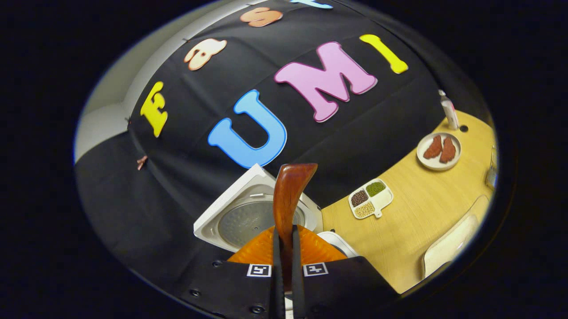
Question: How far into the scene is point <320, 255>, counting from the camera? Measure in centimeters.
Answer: 7.8 cm.

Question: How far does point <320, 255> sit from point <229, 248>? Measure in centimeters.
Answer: 29.0 cm.

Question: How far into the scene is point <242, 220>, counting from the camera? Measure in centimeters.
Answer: 26.1 cm.

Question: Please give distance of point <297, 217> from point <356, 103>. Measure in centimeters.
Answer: 52.3 cm.

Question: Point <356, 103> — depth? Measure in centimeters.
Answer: 47.6 cm.

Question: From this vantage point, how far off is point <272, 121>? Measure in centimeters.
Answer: 55.6 cm.

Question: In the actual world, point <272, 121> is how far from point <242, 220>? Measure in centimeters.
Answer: 44.0 cm.

